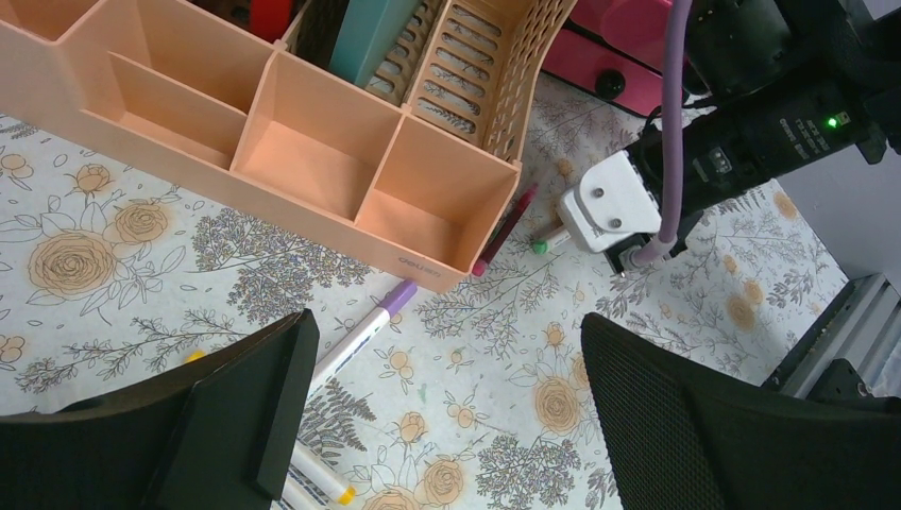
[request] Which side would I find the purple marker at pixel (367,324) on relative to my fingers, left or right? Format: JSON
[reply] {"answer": "left"}
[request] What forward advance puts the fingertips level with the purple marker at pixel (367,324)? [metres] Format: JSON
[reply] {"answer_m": 0.079}
